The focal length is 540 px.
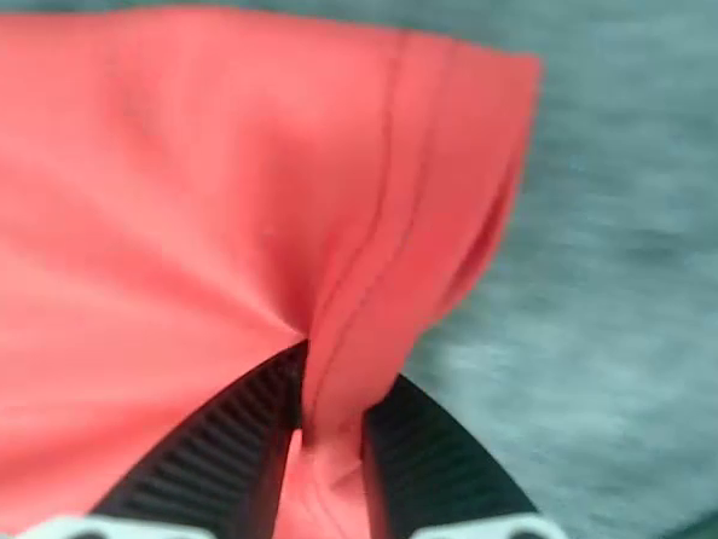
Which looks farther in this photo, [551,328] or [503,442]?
[503,442]

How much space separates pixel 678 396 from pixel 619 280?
0.04m

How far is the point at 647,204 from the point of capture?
0.319 ft

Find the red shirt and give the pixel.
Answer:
[212, 198]

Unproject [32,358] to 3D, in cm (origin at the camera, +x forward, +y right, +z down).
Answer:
(13.5, -8.0, 2.2)

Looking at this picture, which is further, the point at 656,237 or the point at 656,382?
the point at 656,382

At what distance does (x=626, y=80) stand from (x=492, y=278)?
0.04 metres

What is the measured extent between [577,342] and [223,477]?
78 millimetres

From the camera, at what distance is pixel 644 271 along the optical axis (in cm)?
10.6

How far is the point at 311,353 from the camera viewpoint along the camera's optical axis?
0.405ft

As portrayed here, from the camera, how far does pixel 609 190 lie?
0.10 meters

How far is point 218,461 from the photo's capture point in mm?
91

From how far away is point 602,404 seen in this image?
0.427 feet

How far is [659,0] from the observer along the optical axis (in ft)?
0.25

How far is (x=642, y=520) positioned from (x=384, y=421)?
0.10m

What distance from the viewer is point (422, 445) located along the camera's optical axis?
97 mm

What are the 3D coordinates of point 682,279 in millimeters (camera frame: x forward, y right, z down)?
(106, 63, 2)
